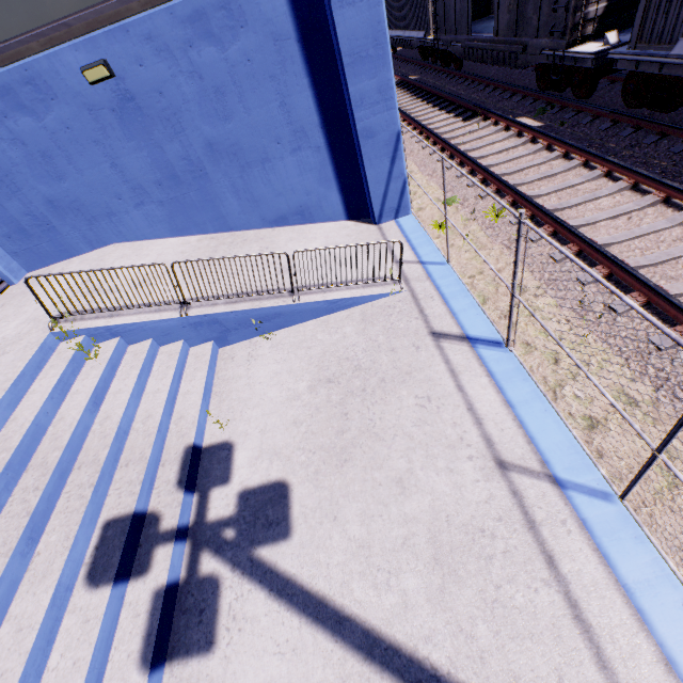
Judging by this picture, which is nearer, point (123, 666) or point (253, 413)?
point (123, 666)

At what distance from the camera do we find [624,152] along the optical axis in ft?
27.1

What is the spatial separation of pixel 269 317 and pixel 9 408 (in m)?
4.19

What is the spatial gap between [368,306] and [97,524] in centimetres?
528

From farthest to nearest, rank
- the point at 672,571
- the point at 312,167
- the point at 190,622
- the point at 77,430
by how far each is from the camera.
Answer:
1. the point at 312,167
2. the point at 77,430
3. the point at 190,622
4. the point at 672,571

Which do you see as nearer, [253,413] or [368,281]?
[253,413]

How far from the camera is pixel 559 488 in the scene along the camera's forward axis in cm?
371

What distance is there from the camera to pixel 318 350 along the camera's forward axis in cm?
621

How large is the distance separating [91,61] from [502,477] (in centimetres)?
981

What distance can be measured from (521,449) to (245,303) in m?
5.15

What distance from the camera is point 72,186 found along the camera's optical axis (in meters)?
7.76

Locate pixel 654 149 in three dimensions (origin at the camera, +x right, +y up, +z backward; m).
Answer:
(7.26, 4.44, -7.91)

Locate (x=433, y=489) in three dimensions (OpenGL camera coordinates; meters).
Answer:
(1.09, -1.75, -4.04)

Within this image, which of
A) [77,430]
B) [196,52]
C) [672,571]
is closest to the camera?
[672,571]

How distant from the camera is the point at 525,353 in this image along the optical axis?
5059mm

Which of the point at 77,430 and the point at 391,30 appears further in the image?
the point at 391,30

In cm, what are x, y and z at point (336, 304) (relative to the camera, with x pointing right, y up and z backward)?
(-9, 72, -671)

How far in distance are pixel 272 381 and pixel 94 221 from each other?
6.48m

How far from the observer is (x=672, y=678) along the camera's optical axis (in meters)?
2.63

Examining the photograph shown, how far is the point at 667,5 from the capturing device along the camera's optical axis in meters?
7.39

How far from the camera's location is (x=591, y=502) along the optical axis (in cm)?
355

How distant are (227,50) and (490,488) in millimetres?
8709

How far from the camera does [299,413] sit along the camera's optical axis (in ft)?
17.5
